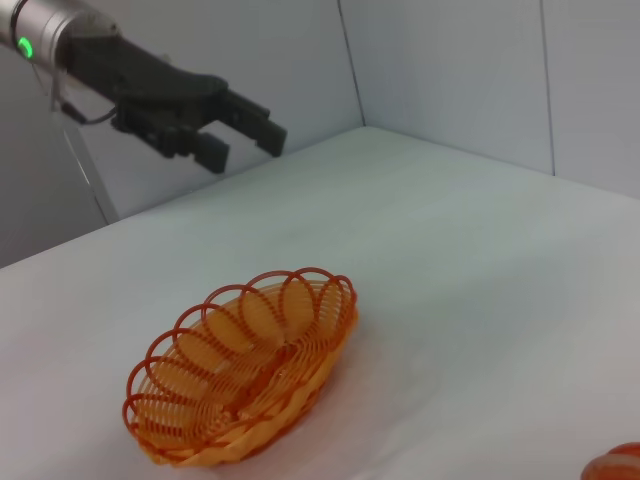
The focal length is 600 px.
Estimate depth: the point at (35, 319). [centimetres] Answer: 62.5 centimetres from the camera.
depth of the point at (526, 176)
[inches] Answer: I'd estimate 25.1 inches.
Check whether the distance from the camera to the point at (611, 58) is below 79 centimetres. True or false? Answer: True
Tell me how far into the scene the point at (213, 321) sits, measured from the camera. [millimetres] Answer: It's roughly 452 millimetres from the lens.
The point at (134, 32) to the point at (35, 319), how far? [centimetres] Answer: Straight line: 38.0 centimetres.
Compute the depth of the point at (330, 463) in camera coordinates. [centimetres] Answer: Looks like 35.5 centimetres.
